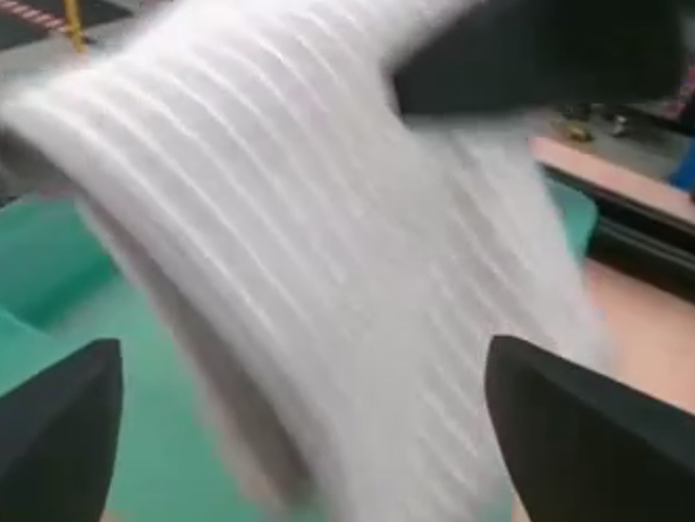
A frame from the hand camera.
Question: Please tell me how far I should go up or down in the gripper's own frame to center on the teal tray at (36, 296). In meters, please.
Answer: down 0.053

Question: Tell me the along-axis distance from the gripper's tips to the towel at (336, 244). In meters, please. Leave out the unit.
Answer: 0.048

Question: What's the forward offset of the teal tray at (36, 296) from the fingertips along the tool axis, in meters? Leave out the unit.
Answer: 0.151

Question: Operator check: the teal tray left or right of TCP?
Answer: left

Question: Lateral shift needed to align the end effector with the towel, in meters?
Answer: right 0.010

